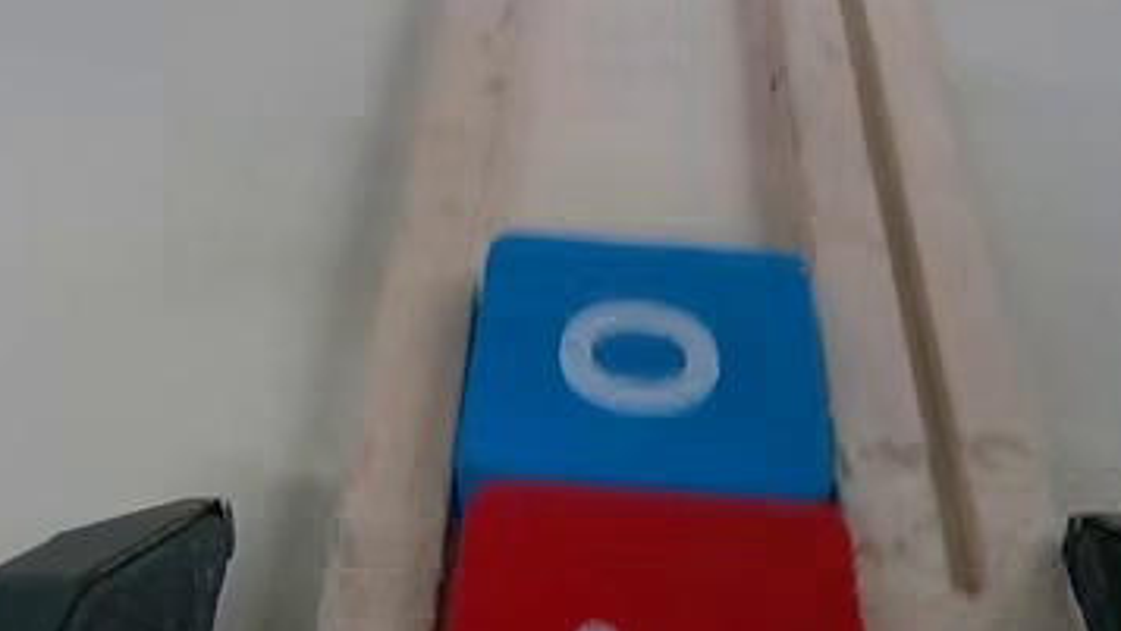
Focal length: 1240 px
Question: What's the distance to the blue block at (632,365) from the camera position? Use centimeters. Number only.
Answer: 10.7

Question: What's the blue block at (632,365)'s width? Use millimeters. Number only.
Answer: 30

